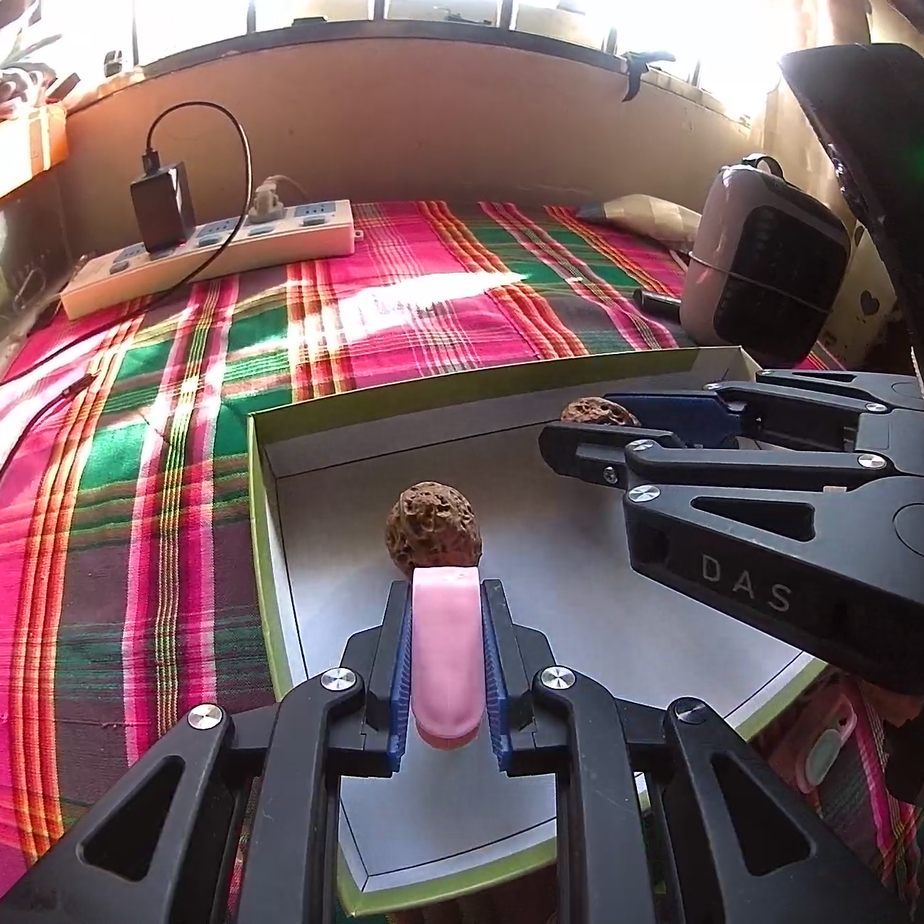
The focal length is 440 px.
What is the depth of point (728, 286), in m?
0.204
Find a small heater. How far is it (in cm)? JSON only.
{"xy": [767, 267], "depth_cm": 18.6}
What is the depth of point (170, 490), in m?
0.156
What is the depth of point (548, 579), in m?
0.144
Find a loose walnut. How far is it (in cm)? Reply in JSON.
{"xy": [433, 530], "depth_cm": 12.6}
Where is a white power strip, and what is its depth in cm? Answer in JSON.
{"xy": [204, 247], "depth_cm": 25.4}
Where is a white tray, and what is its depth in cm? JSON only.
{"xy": [586, 569], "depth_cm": 14.7}
